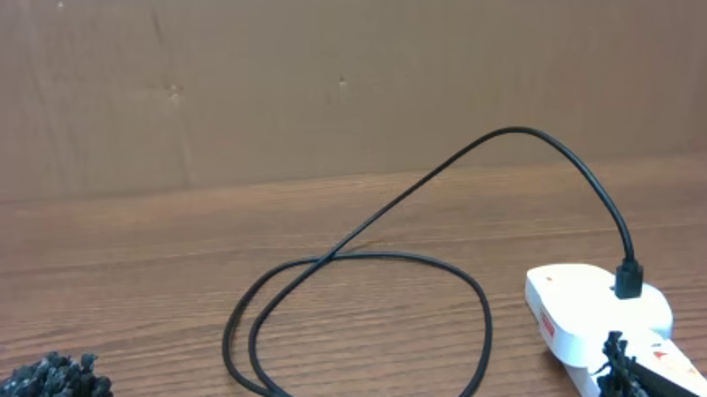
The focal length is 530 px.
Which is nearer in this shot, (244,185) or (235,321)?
(235,321)

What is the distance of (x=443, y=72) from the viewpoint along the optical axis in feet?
1.955

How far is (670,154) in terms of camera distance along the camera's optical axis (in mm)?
637

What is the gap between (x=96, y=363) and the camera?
14.67 inches

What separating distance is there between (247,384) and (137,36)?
16.41 inches

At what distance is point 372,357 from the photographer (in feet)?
1.185

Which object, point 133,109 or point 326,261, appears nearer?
point 326,261

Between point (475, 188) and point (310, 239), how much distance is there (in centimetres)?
19.8

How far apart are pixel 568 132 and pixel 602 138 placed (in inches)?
1.75

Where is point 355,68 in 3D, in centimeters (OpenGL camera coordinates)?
(0.3, 14.6, -59.0)

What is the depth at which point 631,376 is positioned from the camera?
86 millimetres

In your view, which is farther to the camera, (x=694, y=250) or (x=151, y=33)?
(x=151, y=33)

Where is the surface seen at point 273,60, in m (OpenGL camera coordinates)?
(-0.089, 0.154, -0.584)

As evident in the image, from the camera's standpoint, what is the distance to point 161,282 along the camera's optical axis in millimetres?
459

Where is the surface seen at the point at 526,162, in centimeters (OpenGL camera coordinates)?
(20.9, 4.3, -64.0)

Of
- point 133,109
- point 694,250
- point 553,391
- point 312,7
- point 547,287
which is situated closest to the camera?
point 553,391

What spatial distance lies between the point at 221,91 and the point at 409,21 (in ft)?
0.735

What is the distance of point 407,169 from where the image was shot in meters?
0.643

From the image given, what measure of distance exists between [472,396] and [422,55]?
38.4 cm

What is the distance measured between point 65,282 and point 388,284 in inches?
11.42

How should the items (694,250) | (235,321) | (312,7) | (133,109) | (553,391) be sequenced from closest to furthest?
(553,391), (235,321), (694,250), (312,7), (133,109)

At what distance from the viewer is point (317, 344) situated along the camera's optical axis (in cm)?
37.6

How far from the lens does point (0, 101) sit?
0.592 metres
